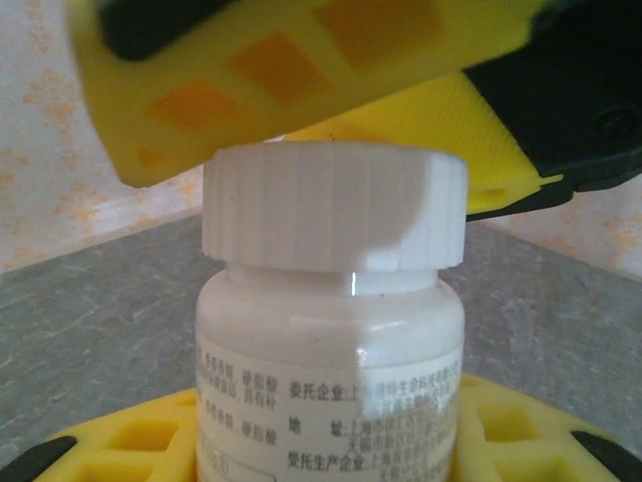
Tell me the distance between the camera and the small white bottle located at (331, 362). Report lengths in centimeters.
4.9 cm
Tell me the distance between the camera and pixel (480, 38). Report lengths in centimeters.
3.7 cm
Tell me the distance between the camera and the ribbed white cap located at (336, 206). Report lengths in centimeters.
4.8 cm
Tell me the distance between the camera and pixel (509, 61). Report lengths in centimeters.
7.6 cm
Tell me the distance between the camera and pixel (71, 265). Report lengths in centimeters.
42.7 cm
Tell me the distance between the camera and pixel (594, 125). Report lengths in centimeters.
6.9 cm
